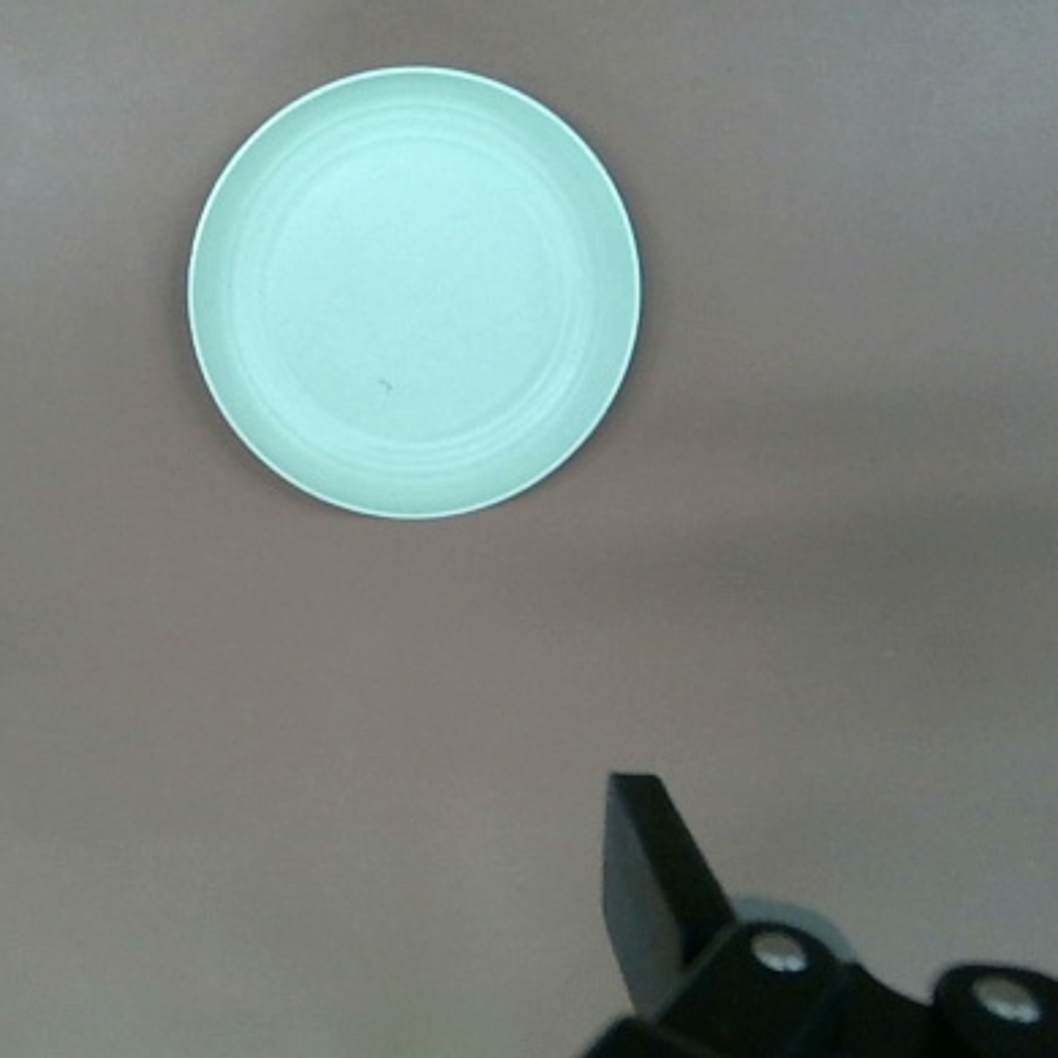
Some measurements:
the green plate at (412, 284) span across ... 9.0 inches
